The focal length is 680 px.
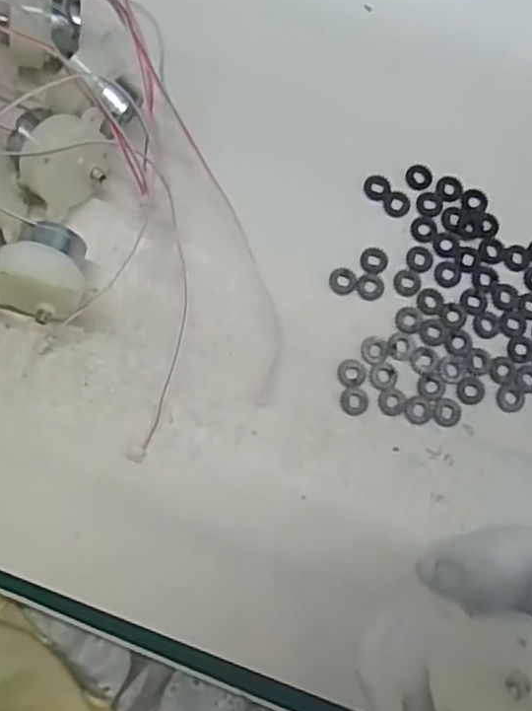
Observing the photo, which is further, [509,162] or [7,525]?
[509,162]

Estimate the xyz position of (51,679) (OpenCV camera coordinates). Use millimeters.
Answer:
(-93, 140, 303)

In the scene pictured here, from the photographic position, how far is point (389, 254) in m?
0.27

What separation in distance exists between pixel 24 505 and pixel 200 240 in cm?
11.7

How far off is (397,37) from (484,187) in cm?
7.3

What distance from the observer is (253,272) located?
26.5cm

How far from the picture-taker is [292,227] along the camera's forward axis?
0.878 ft

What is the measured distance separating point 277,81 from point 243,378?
0.403 feet

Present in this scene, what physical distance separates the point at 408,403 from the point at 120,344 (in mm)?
111

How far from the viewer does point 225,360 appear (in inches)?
10.27

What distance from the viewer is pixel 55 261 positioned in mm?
239

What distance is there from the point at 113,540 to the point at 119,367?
0.06 meters

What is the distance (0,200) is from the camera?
24.7cm

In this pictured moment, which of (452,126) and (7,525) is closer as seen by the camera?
(7,525)

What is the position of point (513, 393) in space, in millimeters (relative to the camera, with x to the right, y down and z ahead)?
(94, 14, 260)

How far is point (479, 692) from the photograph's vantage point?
0.529 ft

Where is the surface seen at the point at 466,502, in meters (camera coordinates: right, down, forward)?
(0.073, 0.054, 0.254)

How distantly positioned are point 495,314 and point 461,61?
106 mm

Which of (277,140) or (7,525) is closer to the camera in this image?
(7,525)

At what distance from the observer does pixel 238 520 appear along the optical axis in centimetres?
25.1

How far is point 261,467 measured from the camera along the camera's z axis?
0.835 feet
